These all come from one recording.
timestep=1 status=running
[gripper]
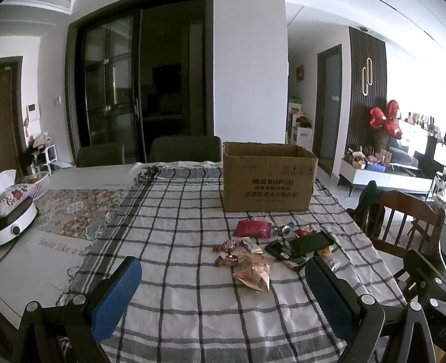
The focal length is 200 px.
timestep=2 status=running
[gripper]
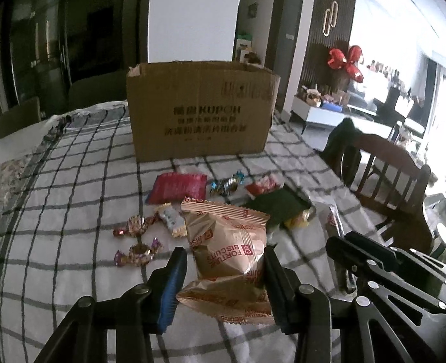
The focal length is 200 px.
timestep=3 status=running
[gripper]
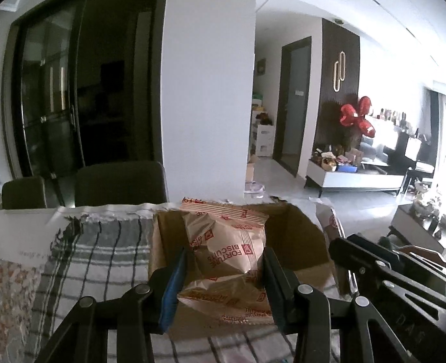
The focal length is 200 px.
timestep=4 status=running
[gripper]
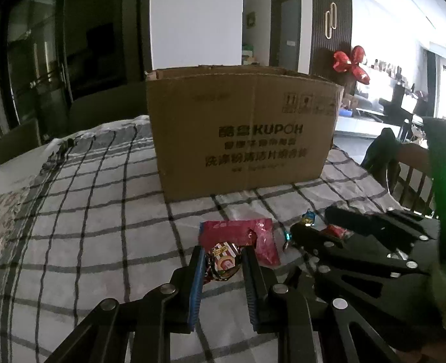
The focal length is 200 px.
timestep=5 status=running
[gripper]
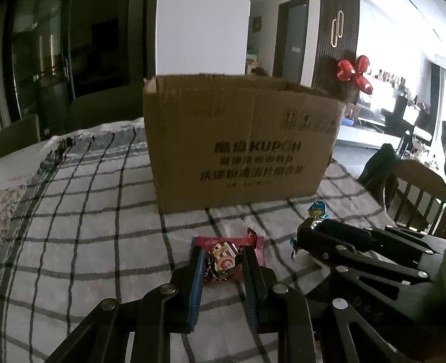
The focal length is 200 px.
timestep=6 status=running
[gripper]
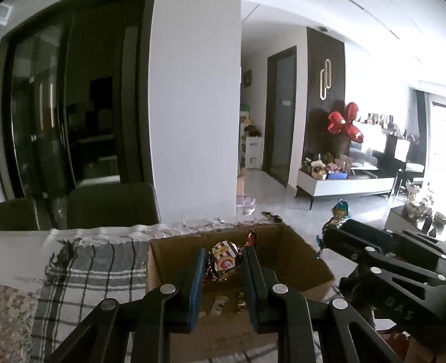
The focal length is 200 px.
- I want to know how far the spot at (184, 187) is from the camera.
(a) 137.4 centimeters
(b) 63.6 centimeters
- (a) 137.4 centimeters
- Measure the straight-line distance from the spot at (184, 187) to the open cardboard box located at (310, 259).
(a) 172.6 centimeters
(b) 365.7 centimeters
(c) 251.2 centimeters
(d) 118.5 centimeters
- (d) 118.5 centimeters
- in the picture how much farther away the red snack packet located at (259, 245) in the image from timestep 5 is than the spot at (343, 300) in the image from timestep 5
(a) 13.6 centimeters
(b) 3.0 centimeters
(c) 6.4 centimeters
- (a) 13.6 centimeters
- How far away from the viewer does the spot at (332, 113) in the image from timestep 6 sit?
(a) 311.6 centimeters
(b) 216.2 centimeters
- (b) 216.2 centimeters
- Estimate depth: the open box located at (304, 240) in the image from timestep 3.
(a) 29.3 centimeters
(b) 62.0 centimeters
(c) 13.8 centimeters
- (a) 29.3 centimeters
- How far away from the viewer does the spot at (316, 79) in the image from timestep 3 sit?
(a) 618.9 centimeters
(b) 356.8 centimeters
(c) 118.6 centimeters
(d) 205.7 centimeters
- (d) 205.7 centimeters
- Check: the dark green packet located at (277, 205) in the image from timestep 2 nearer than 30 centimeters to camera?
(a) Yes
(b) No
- (a) Yes
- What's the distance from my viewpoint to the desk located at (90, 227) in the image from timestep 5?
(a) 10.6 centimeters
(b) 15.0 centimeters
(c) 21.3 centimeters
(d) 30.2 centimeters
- (c) 21.3 centimeters
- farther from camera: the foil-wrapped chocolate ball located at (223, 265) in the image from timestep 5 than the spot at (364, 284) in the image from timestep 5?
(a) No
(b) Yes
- (b) Yes
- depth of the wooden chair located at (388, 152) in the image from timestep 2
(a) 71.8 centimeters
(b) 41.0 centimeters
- (b) 41.0 centimeters
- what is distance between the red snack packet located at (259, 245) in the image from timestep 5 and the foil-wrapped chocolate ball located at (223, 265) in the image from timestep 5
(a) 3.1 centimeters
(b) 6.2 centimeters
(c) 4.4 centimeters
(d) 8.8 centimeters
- (d) 8.8 centimeters
